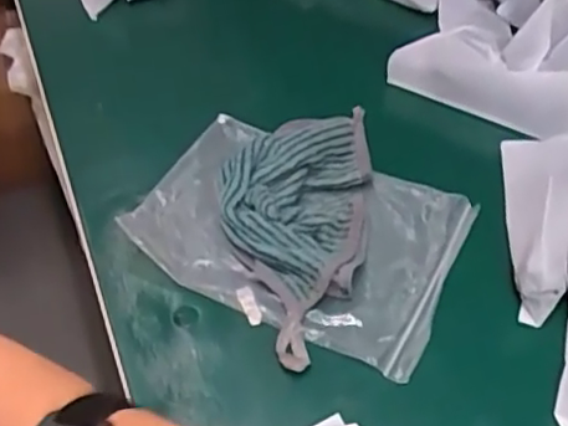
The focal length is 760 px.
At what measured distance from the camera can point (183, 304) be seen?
47.4cm

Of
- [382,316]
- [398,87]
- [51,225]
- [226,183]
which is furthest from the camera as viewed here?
[51,225]

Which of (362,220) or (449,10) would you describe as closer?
(362,220)

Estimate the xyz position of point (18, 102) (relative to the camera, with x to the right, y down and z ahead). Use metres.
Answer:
(-0.476, -0.196, 1.387)

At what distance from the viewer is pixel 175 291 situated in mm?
482

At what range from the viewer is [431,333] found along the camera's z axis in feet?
1.503

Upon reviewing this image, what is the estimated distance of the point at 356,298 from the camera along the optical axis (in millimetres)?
474

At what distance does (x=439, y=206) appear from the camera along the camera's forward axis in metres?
0.516

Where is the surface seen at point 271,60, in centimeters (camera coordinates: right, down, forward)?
(-1.2, -15.4, 77.9)

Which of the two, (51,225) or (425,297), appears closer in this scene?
(425,297)

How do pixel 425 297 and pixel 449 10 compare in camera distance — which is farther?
pixel 449 10

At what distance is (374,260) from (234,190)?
0.343 ft

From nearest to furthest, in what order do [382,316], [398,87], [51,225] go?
[382,316], [398,87], [51,225]

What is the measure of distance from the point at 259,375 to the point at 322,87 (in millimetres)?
401

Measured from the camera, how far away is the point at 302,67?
2.522 feet

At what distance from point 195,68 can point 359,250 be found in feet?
1.283

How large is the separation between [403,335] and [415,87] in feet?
0.764

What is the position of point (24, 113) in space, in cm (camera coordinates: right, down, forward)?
(-46.8, -17.8, 139.7)

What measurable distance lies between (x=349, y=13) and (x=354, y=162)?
0.756 ft

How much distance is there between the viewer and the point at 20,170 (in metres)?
1.493

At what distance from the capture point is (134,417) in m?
0.308

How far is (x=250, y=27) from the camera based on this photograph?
76.9cm

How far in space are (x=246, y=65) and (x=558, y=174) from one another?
388 mm
